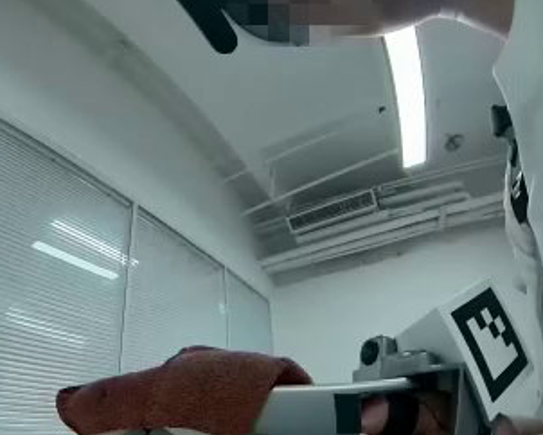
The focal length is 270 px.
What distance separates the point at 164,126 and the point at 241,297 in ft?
5.615

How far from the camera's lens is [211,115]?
7.963 feet

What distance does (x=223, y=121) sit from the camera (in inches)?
98.60

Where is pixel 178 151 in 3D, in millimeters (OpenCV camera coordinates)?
(-766, -604, 2366)

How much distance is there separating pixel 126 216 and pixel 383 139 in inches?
105.54

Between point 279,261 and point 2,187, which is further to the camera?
point 279,261

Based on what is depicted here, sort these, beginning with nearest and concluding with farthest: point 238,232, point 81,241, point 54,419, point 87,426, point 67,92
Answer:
point 87,426, point 54,419, point 81,241, point 67,92, point 238,232

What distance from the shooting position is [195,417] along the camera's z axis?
11.5 centimetres

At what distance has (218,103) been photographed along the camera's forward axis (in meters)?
2.357

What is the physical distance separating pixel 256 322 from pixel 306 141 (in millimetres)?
1864

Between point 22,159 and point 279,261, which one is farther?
point 279,261

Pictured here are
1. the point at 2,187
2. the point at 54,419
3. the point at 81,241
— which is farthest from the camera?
the point at 81,241

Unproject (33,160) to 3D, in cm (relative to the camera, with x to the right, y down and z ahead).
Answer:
(-103.3, -34.7, 96.2)

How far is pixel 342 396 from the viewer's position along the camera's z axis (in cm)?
12.5

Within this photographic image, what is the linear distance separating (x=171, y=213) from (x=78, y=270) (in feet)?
3.151

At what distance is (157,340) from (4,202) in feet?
3.353

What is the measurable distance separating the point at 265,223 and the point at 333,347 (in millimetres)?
1707

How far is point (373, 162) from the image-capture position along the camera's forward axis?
131.30 inches

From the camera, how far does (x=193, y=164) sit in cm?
255.0

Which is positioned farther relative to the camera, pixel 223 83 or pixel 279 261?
pixel 279 261

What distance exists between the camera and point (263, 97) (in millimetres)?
2439

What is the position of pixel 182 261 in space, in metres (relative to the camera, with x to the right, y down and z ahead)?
(-0.593, 0.288, 1.795)

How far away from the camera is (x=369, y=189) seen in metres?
2.991
